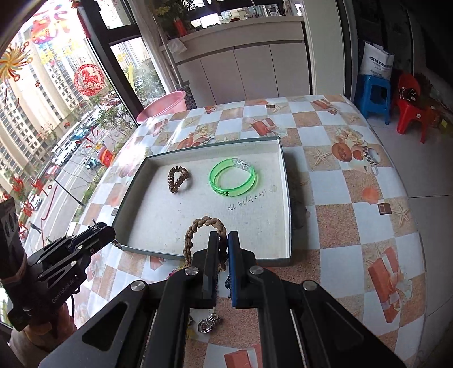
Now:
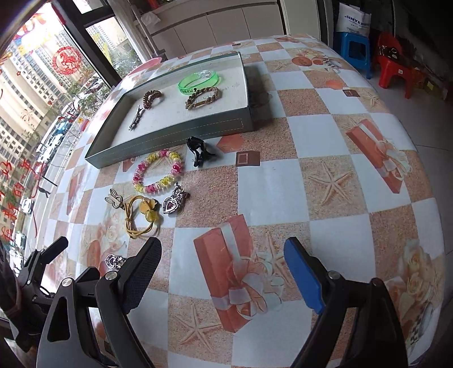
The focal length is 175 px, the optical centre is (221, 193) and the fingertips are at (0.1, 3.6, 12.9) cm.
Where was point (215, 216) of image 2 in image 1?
[244, 342]
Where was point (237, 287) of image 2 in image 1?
out of view
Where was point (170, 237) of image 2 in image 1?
[204, 349]
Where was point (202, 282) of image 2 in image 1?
out of view
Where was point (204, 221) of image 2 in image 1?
[234, 344]
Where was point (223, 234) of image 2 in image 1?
[249, 355]
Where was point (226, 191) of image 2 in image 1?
[254, 324]
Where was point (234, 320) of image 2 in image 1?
out of view
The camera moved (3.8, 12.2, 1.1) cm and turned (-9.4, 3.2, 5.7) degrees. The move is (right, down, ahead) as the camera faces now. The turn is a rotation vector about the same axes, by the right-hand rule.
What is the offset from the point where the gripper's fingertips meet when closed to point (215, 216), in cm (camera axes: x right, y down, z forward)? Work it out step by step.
Same point in image 1: (244, 342)
Lens distortion: too large to triangulate
Depth by eye ≈ 16.3 cm
Right of the camera = (x − centre x) × depth ÷ focal length = (215 − 221) × 16.3 ÷ 175 = -0.6 cm
Down from the camera = (y − centre y) × depth ÷ focal length = (216 − 193) × 16.3 ÷ 175 = 2.1 cm
Offset = (right, down, depth) − fingertips = (-0.6, 2.1, 16.3) − (0.1, 3.6, 12.9) = (-0.7, -1.5, 3.4) cm
Is that point where the fingertips would close? no
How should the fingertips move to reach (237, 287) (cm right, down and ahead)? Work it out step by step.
Same point in image 1: out of view, so can't triangulate
Depth by eye ≈ 12.8 cm
Right of the camera ≈ 1.3 cm
Down from the camera ≈ 7.7 cm
Offset = (right, down, depth) − fingertips = (1.3, 7.7, 12.8) − (0.1, 3.6, 12.9) = (1.2, 4.1, -0.1) cm
Is that point where the fingertips would close? no
